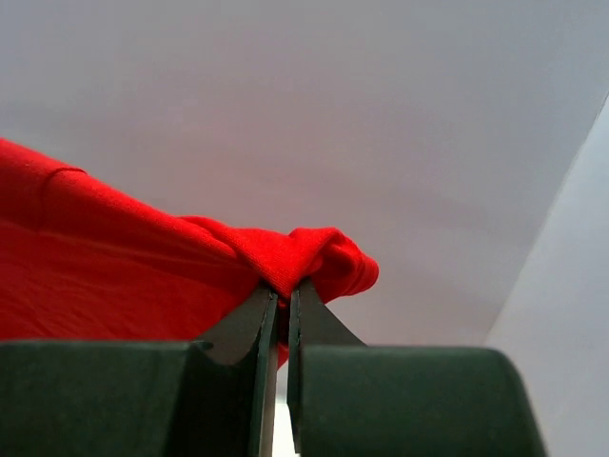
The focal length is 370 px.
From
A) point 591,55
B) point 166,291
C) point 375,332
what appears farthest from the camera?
point 375,332

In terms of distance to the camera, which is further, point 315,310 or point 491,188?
point 491,188

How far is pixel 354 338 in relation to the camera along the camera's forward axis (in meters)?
0.080

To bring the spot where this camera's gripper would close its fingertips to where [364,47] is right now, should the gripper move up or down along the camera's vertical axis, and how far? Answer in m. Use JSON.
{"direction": "up", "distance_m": 0.311}

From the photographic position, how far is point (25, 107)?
0.725 meters

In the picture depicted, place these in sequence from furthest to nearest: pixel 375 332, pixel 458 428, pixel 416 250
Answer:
pixel 375 332
pixel 416 250
pixel 458 428

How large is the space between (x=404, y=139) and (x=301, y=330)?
590 millimetres

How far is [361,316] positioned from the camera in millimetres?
773

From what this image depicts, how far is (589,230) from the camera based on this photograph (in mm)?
525

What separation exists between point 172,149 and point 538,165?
0.638 m

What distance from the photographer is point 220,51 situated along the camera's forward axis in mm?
626

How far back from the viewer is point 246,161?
684mm

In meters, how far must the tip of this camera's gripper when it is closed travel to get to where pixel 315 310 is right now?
0.054

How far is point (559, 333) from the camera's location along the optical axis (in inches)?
20.87

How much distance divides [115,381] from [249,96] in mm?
666

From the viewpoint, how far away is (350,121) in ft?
2.053

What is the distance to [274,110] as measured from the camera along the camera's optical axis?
64.4cm

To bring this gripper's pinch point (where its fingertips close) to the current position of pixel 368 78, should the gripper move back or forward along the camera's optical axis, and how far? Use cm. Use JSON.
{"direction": "forward", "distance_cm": 44.7}

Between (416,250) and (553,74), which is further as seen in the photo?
(416,250)

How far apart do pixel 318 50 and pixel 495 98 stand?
11.34 inches

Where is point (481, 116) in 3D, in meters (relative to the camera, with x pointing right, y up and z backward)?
(0.280, 0.187, -0.587)

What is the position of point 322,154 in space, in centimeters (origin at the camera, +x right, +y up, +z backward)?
(3.0, 13.9, -65.4)

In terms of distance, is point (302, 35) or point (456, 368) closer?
point (456, 368)

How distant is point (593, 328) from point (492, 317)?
0.817 ft

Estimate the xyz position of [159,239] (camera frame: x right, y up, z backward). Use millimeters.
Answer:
(-55, -2, -140)

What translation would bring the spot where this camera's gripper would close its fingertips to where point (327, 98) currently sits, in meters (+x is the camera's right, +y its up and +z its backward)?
(0.045, 0.243, -0.470)

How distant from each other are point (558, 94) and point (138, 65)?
692mm
